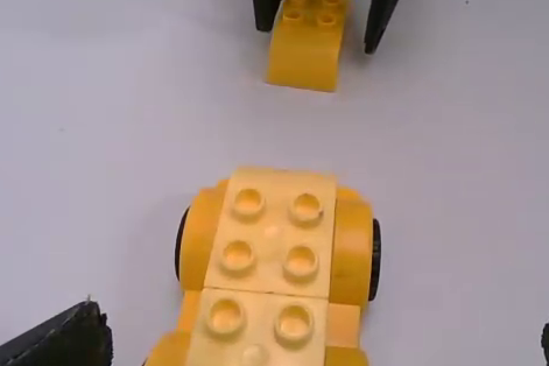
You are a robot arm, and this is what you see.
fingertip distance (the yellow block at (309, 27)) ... 14.7 cm
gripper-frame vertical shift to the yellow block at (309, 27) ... up by 3.8 cm
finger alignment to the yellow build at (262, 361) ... left by 1.4 cm and down by 1.3 cm
